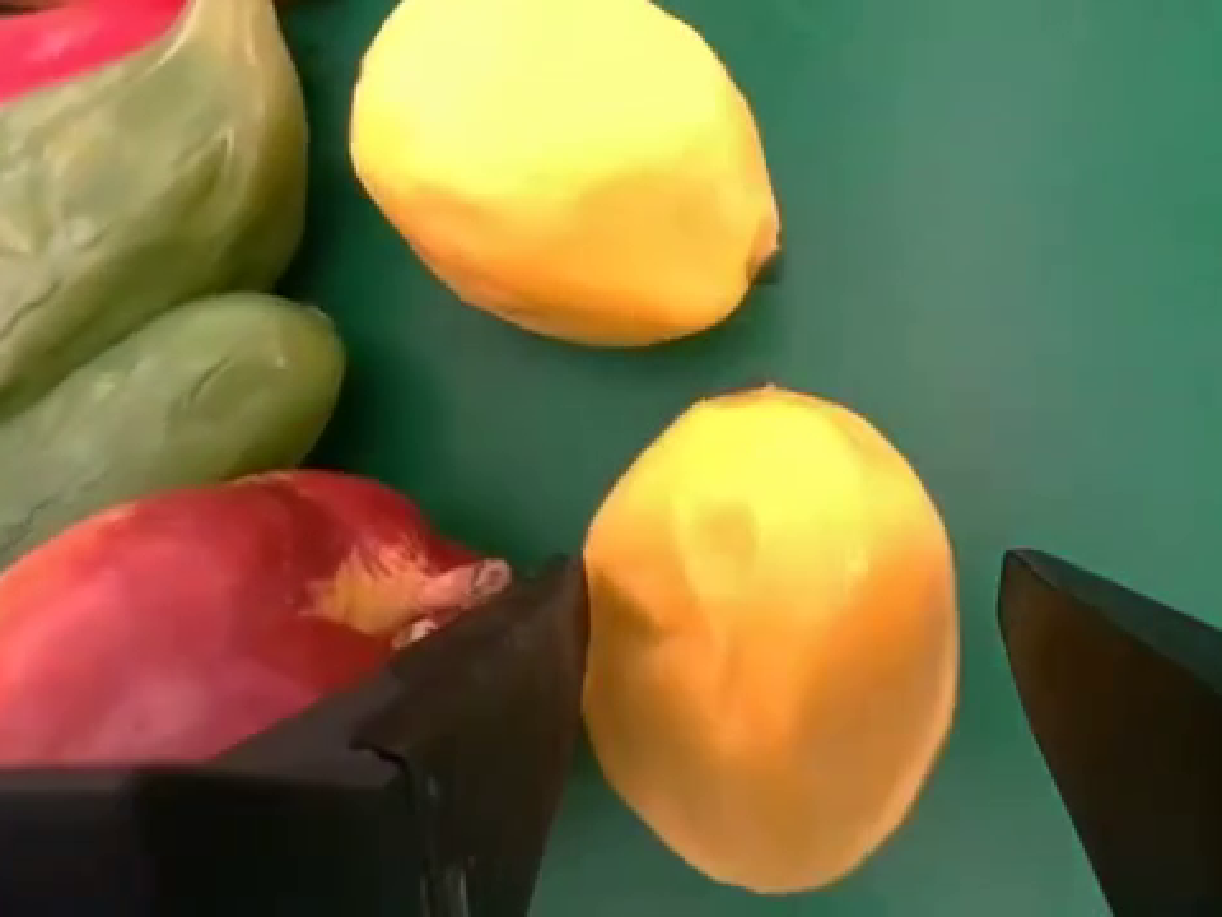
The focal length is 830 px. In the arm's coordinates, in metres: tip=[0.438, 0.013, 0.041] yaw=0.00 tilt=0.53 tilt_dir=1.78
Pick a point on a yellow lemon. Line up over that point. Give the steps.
Yellow lemon: pixel (772, 632)
Where the gripper would land: (781, 599)
Error right in the picture ≈ -0.001 m
Error up in the picture ≈ -0.004 m
Picture right, in the arm's axes = (cos(yaw), sin(yaw)) = (cos(0.00), sin(0.00)) = (1.000, 0.000)
Picture up, in the arm's axes = (-sin(yaw), cos(yaw)) = (0.000, 1.000)
Move = error right · picture right + error up · picture up = -0.001 · (1.000, 0.000) + (-0.004) · (0.000, 1.000) = (-0.001, -0.004) m
Target = tip + move = (0.438, 0.013) + (-0.001, -0.004) = (0.437, 0.009) m
Distance to move = √((-0.001)² + (-0.004)²) = 0.004 m
Lined up already (within 0.02 m)? 0.004 < 0.02, so yes
